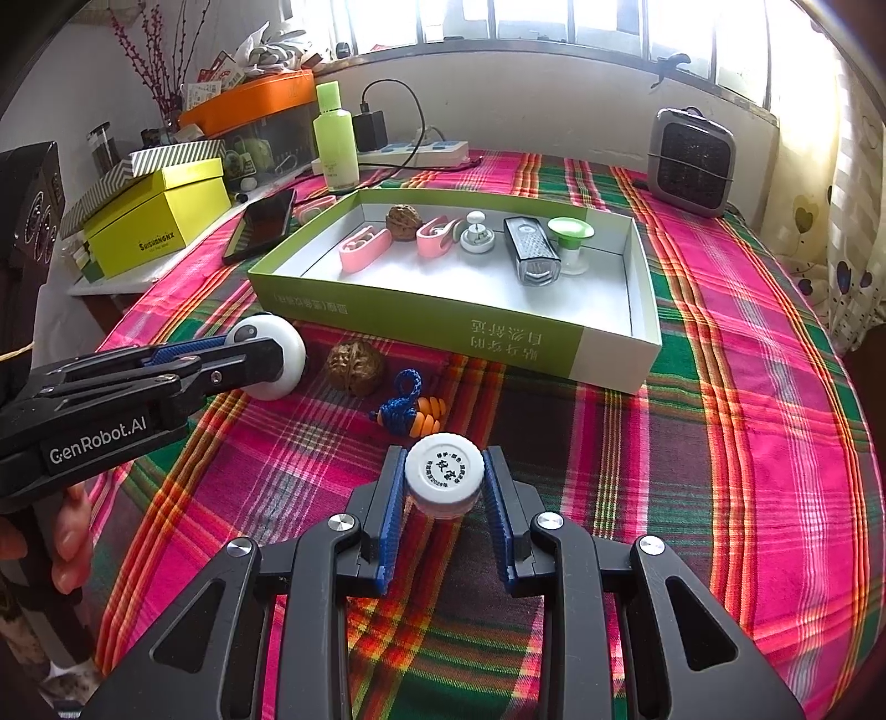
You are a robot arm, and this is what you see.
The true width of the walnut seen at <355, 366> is 0.028 metres.
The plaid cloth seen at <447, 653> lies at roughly 0.088 metres from the camera.
